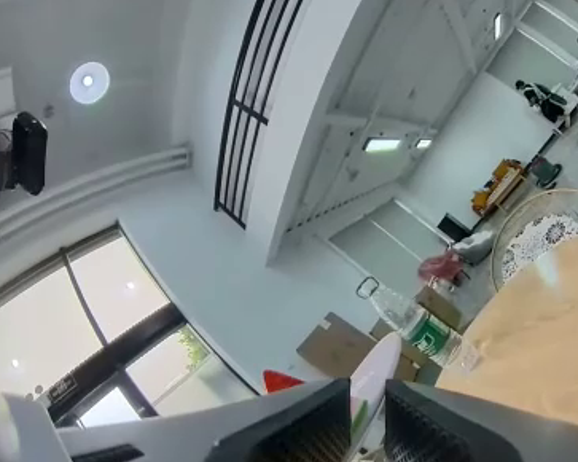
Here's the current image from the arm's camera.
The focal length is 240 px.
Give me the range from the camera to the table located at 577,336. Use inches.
5.8 in
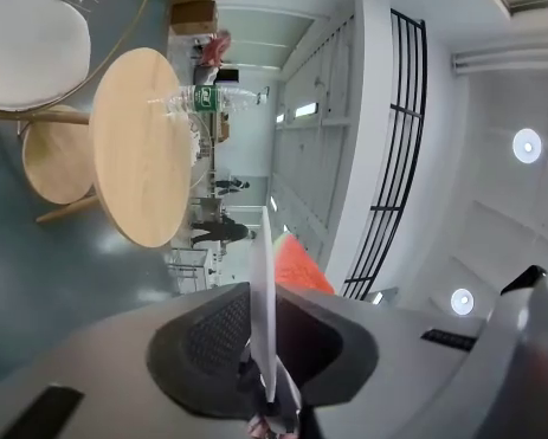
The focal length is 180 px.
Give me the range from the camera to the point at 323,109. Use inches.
113.1 in
